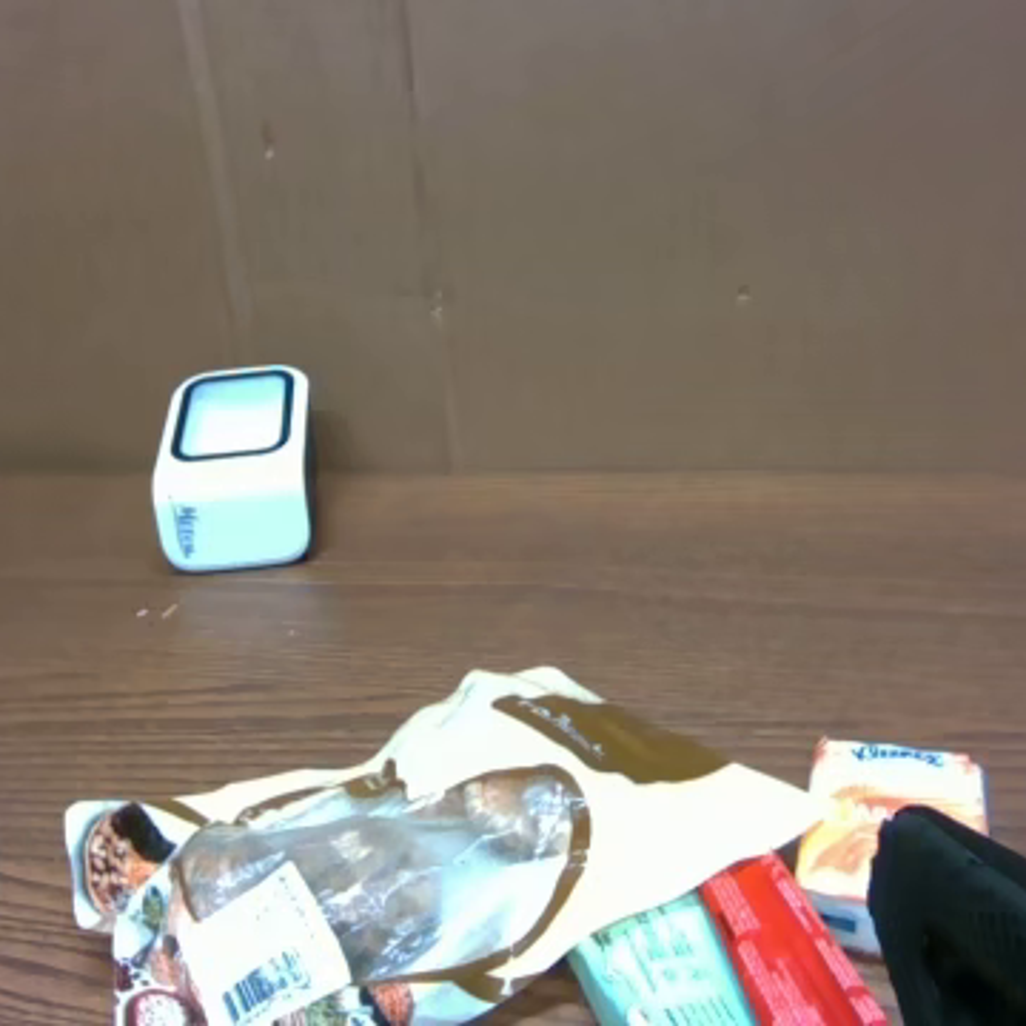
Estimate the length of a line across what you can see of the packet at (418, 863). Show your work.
Real span ≈ 21.5 cm
Edges: (116, 963), (727, 761)
Span in pixels = √((727 - 116)² + (963 - 761)²) = 644 px
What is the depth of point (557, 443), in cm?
62.8
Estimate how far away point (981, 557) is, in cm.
47.9
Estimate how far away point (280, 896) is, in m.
0.28
